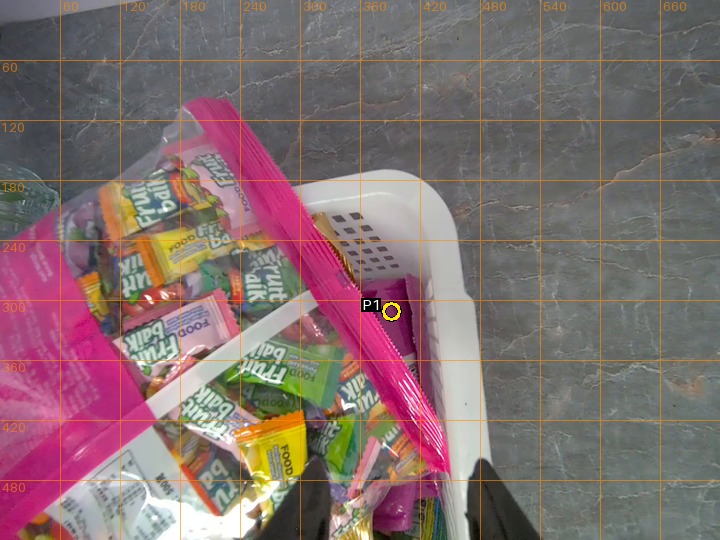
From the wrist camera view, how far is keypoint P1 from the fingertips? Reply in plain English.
I'd put it at 10 cm.

